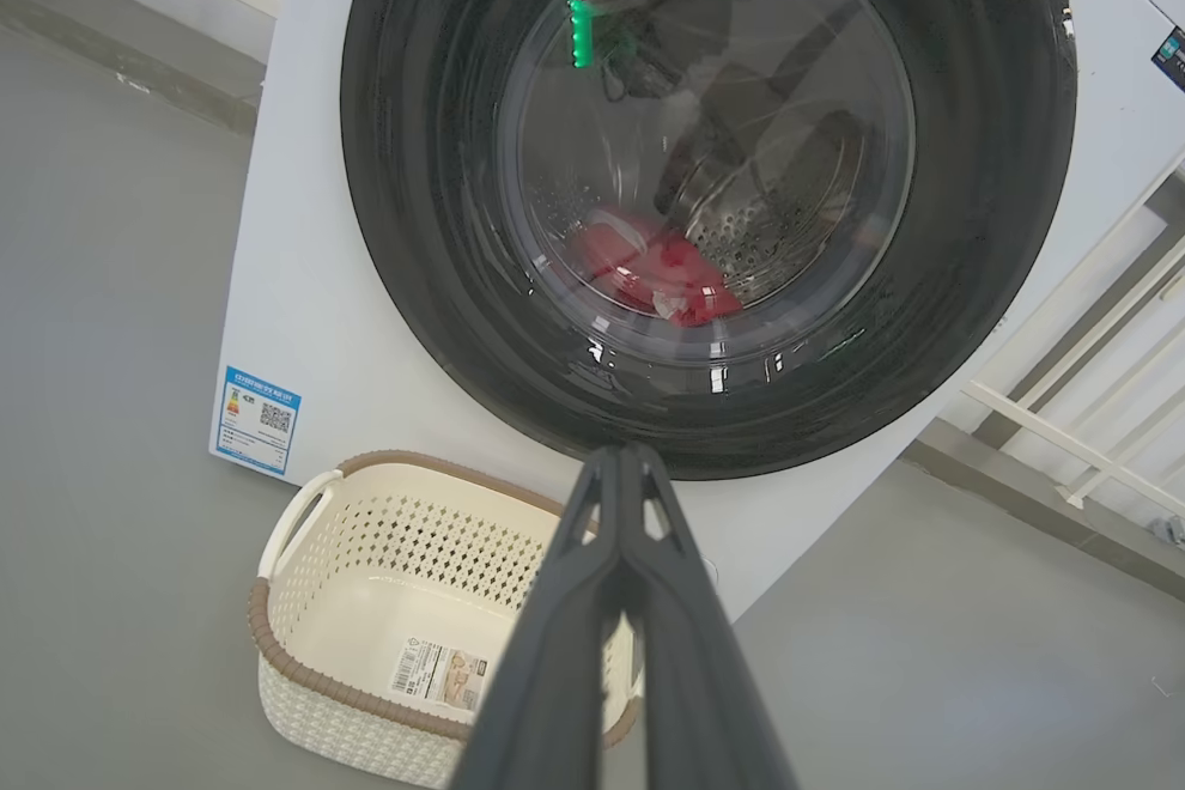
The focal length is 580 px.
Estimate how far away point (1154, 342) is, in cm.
110.7
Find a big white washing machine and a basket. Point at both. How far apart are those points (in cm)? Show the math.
Big white washing machine: pixel (801, 169), depth ≈ 43.3 cm
Basket: pixel (392, 588), depth ≈ 53.0 cm
Difference across the image ≈ 49.7 cm
Depth difference = 53.0 − 43.3 = 9.7 cm
Total distance = √(difference across the image² + depth difference²) = √(49.7² + 9.7²) = 50.6 cm
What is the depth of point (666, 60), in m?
0.402
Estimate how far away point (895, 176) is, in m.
0.406
